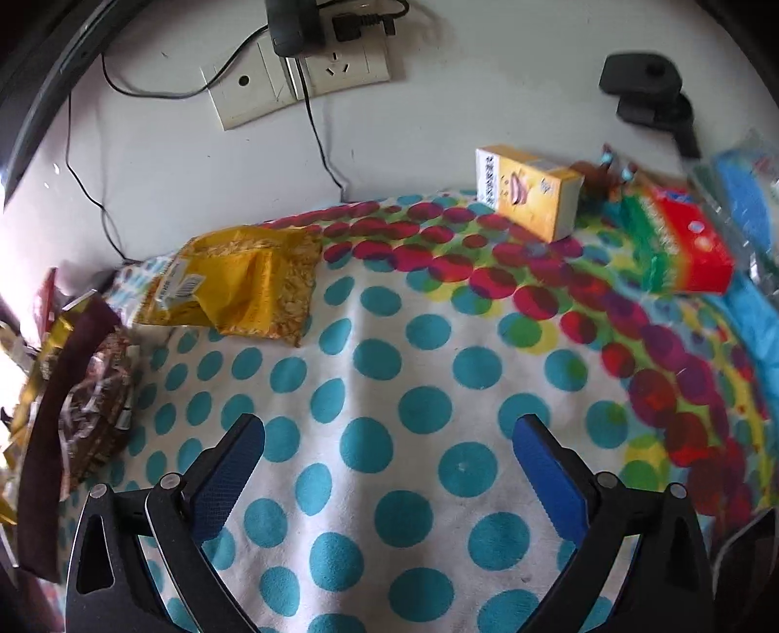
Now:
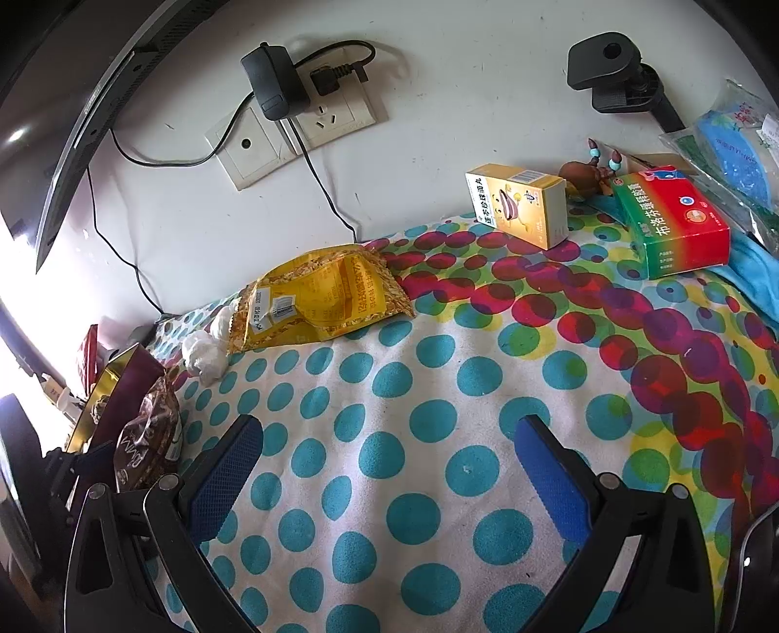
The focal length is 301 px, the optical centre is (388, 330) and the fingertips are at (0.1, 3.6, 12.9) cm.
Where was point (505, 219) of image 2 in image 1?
[510, 203]
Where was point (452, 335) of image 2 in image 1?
[447, 318]
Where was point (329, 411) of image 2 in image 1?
[305, 386]
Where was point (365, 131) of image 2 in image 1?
[377, 87]
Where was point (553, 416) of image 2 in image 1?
[553, 417]
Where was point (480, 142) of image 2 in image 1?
[496, 122]
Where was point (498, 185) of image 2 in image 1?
[511, 168]
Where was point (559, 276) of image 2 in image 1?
[562, 272]
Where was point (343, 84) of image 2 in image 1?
[365, 34]
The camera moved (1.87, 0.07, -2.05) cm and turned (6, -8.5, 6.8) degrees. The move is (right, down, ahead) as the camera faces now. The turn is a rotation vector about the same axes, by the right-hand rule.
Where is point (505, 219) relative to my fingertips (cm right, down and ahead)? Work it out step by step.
In image 1: (510, 203)
Lens distortion: large, but it mostly cancels out here
With the camera's turn undone = (510, 203) rotated by (-6, 8.5, -6.8) degrees = (544, 215)
Disparity in x = 544 − 505 = 39 px
Pixels from centre = 544 − 388 = 156 px
Depth = (focal length × move right − pixels from centre × move ahead) ÷ disparity = (301 × 1.87 − 156 × (-2.05)) ÷ 39 = (562.87 − (-319.8)) ÷ 39 = 882.67 ÷ 39 = 22.6 cm
Right of the camera ≈ 9.7 cm
Down from the camera ≈ -9.3 cm
From the fingertips = (right, down, depth) − fingertips = (9.7, -9.3, 22.6) − (0.1, 3.6, 12.9) = (9.6, -12.9, 9.7) cm
Is that point where the fingertips would close? no
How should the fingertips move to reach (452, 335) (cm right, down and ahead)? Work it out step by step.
In image 1: (447, 318)
Lens distortion: small
With the camera's turn undone = (447, 318) rotated by (-6, 8.5, -6.8) degrees = (495, 340)
Disparity in x = 495 − 452 = 43 px
Pixels from centre = 495 − 388 = 107 px
Depth = (focal length × move right − pixels from centre × move ahead) ÷ disparity = (301 × 1.87 − 107 × (-2.05)) ÷ 43 = (562.87 − (-219.35)) ÷ 43 = 782.22 ÷ 43 = 18.2 cm
Right of the camera = (x − centre x) × depth ÷ focal length = (452 − 388) × 18.2 ÷ 301 = 3.9 cm
Down from the camera = (y − centre y) × depth ÷ focal length = (335 − 330) × 18.2 ÷ 301 = 0.3 cm
From the fingertips = (right, down, depth) − fingertips = (3.9, 0.3, 18.2) − (0.1, 3.6, 12.9) = (3.8, -3.3, 5.3) cm
Is that point where the fingertips would close? no
